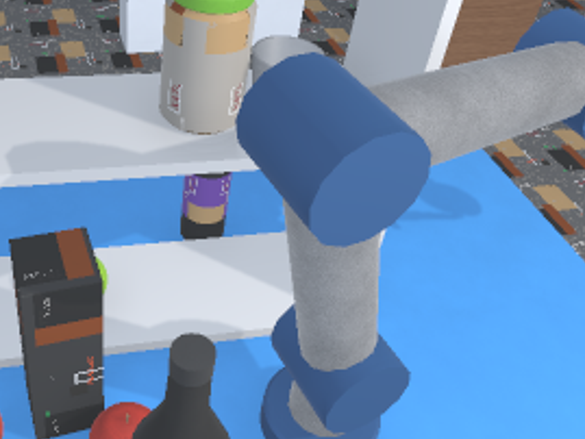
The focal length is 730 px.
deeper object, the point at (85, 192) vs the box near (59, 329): the point at (85, 192)
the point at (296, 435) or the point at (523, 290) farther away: the point at (523, 290)
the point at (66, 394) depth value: 686 mm
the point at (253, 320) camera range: 868 mm
